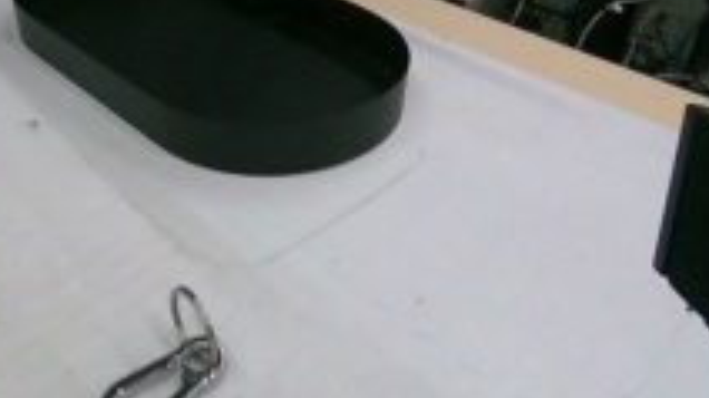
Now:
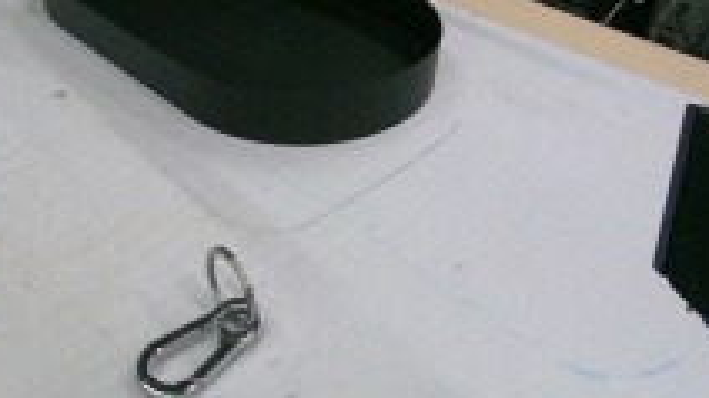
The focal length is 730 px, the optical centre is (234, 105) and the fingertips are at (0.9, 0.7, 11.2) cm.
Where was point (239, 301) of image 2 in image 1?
[201, 340]
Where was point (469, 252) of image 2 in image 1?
[431, 286]
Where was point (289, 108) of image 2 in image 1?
[257, 138]
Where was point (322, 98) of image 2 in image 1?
[291, 127]
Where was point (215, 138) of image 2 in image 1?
[184, 169]
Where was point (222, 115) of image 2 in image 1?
[191, 145]
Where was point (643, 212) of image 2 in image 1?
[603, 242]
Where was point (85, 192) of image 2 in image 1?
[54, 226]
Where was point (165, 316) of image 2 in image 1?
[130, 354]
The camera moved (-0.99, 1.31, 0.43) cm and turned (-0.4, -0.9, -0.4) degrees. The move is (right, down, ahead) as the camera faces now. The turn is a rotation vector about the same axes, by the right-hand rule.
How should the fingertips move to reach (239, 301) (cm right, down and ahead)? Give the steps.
Match in image 1: (201, 340)
Lens distortion: small
With the camera's turn undone = (201, 340) rotated by (0.4, 0.9, 0.4) degrees = (211, 334)
Parallax in y = 334 - 301 = 33 px
Pixels from centre = 334 - 105 = 229 px
Depth = (focal length × move down - pixels from centre × move ahead) / parallax = (730 × 1.31 - 229 × 0.43) / 33 = (956.3 - 98.47) / 33 = 857.83 / 33 = 26.0 cm
Right of the camera = (x - centre x) × depth / focal length = (239 - 234) × 26.0 / 730 = 0.2 cm
Down from the camera = (y - centre y) × depth / focal length = (301 - 105) × 26.0 / 730 = 7.0 cm
Offset = (right, down, depth) - fingertips = (0.2, 7.0, 26.0) - (0.9, 0.7, 11.2) = (-0.7, 6.3, 14.8) cm
If I closed now, would that point be between the fingertips? no
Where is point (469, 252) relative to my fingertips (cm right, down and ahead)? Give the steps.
Match in image 1: (431, 286)
Lens distortion: small
With the camera's turn undone = (431, 286) rotated by (0.4, 0.9, 0.4) degrees = (442, 283)
Parallax in y = 283 - 252 = 31 px
Pixels from centre = 283 - 105 = 178 px
Depth = (focal length × move down - pixels from centre × move ahead) / parallax = (730 × 1.31 - 178 × 0.43) / 31 = (956.3 - 76.54) / 31 = 879.76 / 31 = 28.4 cm
Right of the camera = (x - centre x) × depth / focal length = (469 - 234) × 28.4 / 730 = 9.1 cm
Down from the camera = (y - centre y) × depth / focal length = (252 - 105) × 28.4 / 730 = 5.7 cm
Offset = (right, down, depth) - fingertips = (9.1, 5.7, 28.4) - (0.9, 0.7, 11.2) = (8.2, 5.0, 17.2) cm
If I closed now, would that point be between the fingertips? no
